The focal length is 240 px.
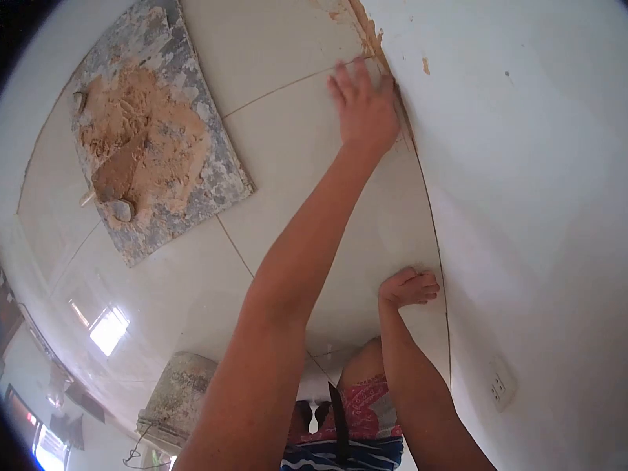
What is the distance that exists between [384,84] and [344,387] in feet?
2.010

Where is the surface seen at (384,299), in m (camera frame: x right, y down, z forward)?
(0.145, 0.133, 0.475)

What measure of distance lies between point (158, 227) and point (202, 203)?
13.3 cm

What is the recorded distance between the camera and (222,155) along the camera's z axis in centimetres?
38.8

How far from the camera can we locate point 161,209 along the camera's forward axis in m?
0.433

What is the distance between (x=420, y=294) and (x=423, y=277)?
39 millimetres

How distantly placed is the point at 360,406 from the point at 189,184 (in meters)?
0.561

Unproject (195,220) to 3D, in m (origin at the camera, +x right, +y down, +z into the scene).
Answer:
(-0.237, -0.031, 0.442)

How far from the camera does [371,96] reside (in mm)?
300

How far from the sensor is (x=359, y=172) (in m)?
0.305

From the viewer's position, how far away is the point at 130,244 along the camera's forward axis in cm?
46.8

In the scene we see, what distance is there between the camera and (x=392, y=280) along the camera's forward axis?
18.68 inches

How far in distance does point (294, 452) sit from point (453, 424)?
0.703ft

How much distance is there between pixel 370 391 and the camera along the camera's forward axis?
0.424 meters

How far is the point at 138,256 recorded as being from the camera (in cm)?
48.3

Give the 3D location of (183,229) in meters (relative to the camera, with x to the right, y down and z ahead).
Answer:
(-0.272, -0.015, 0.450)

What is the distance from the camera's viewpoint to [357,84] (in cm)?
30.3
